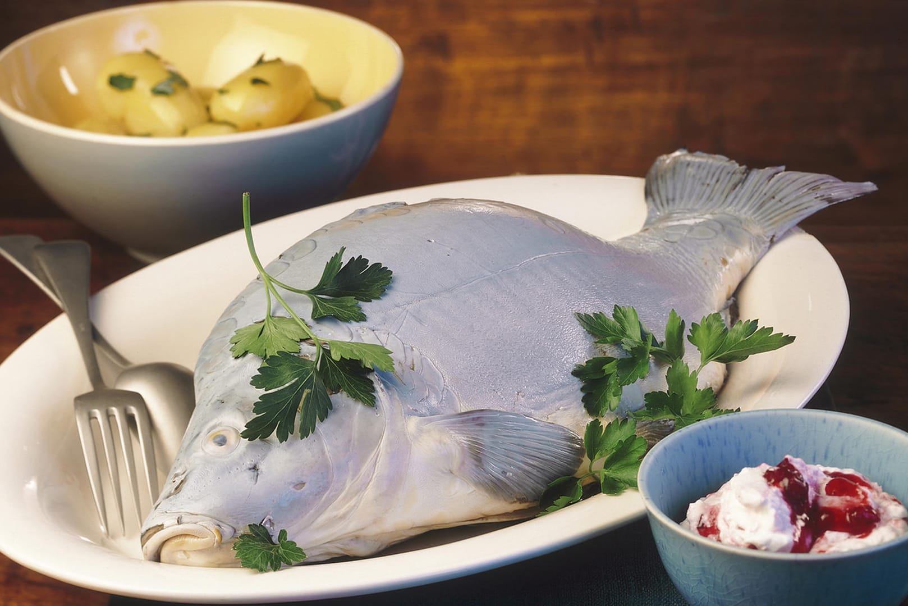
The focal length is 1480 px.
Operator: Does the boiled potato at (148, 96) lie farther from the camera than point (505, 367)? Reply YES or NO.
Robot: YES
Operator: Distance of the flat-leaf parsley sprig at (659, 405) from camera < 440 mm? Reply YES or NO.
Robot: NO
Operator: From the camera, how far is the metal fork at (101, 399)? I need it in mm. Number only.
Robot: 700
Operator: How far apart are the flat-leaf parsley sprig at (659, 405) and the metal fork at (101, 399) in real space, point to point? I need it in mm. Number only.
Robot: 263
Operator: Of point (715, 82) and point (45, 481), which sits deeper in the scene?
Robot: point (715, 82)
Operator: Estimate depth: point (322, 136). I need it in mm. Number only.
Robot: 876
